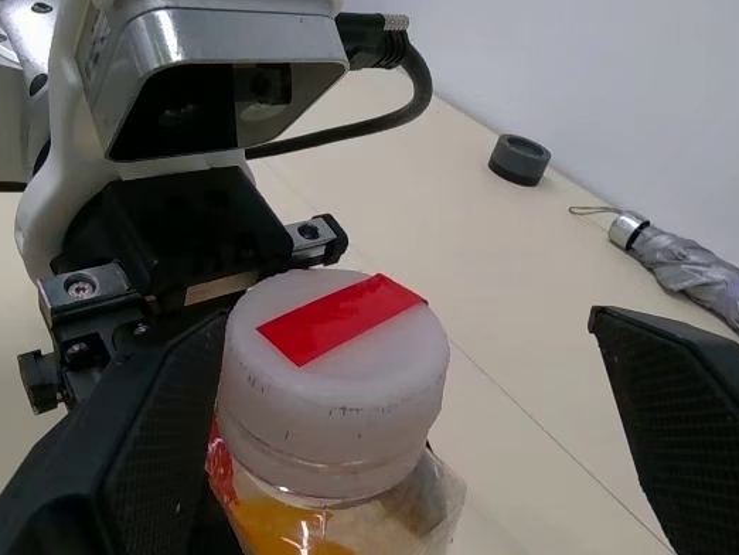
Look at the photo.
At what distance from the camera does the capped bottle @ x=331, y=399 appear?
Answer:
3.5 inches.
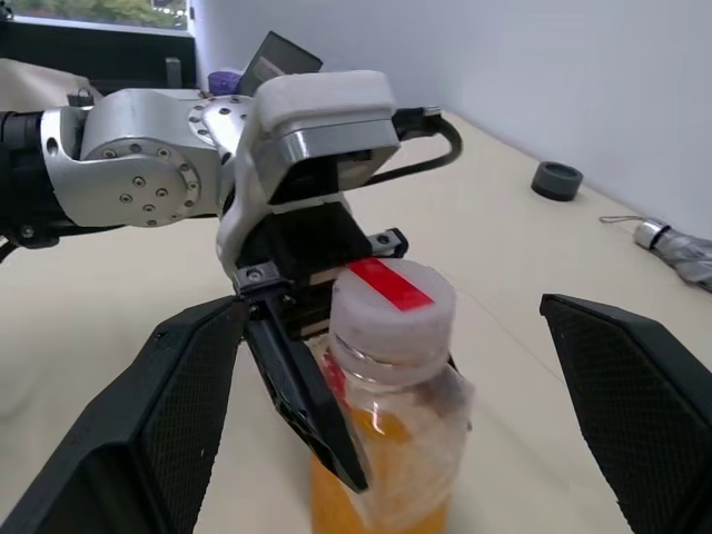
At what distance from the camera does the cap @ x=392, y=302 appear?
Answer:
5.5 inches.
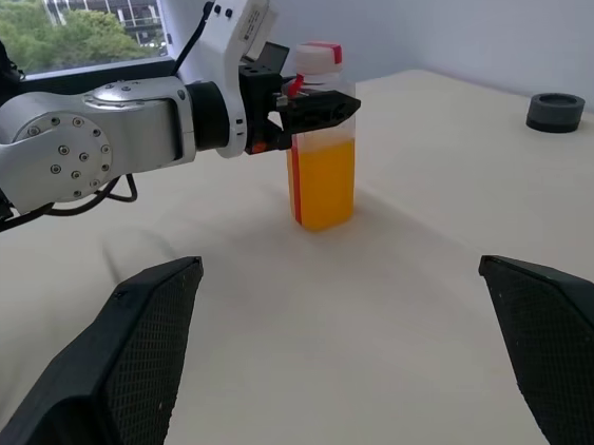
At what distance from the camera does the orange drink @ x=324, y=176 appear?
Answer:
14.9 inches.
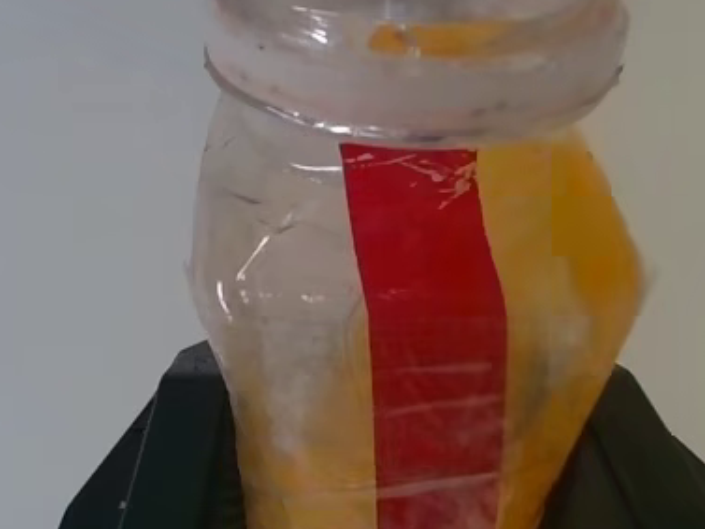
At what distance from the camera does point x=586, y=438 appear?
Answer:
2.7 inches.
